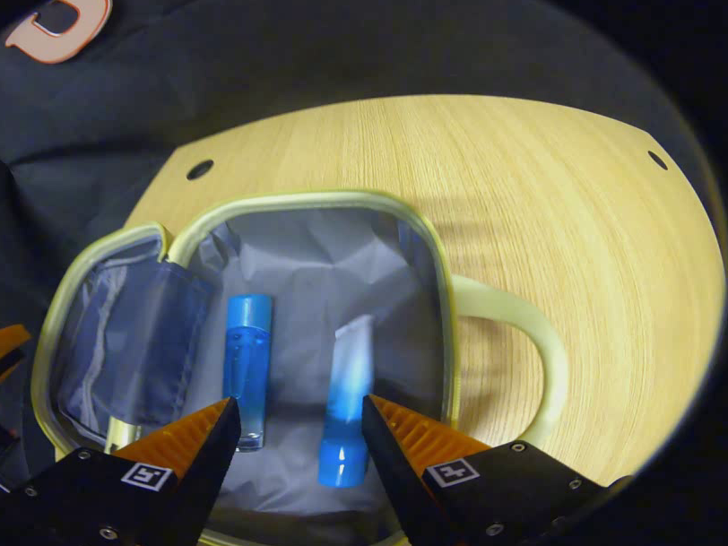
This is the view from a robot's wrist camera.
### What's the depth to the blue bottle at 247,365? [mm]
196 mm

### camera to the blue-capped tube at 346,405 distance pls
[mm]
160 mm

### Tell me how far it is between the blue-capped tube at 346,405 and the blue bottle at 247,365. [mm]
88 mm

### How far does the point at 344,470 lie from the point of view of this shot? [mm]
137 mm

### what is distance between the point at 428,167 and the point at 420,237
[mm]
158 mm

### Depth of the point at 428,167 from the viewer? [mm]
297 mm

### I wonder if the point at 217,137 is further away from the camera than the point at 71,340.
Yes

### Please determine whether the point at 504,112 is closer to the camera than the point at 143,332.
No

